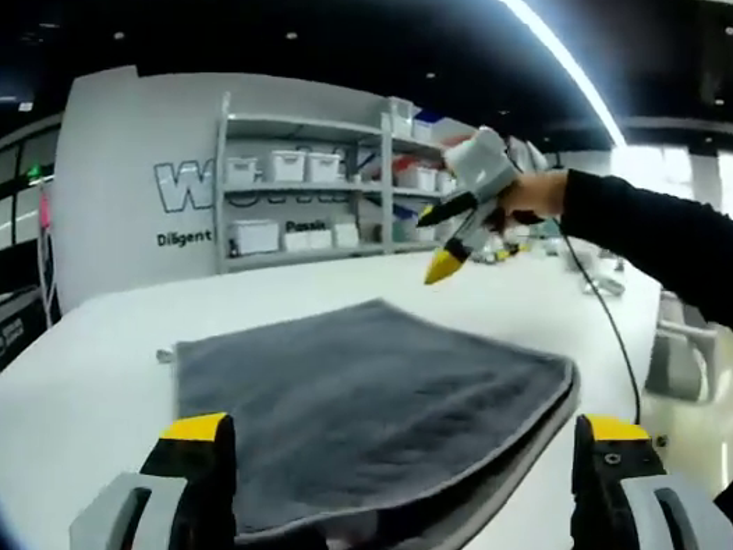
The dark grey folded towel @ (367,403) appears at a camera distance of 21.4 cm.
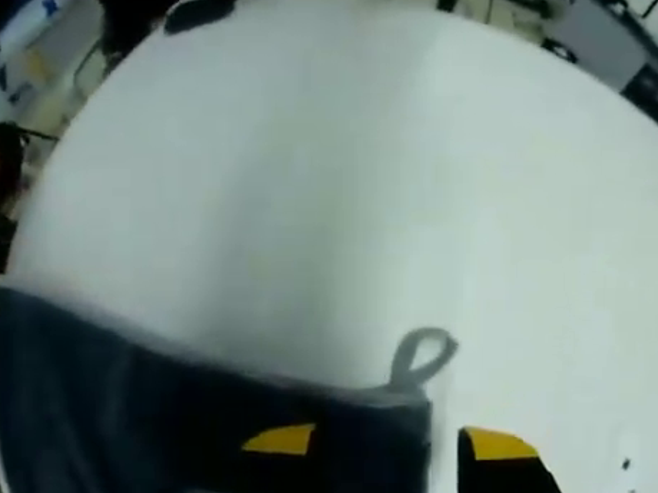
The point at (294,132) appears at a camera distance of 19.4 cm.
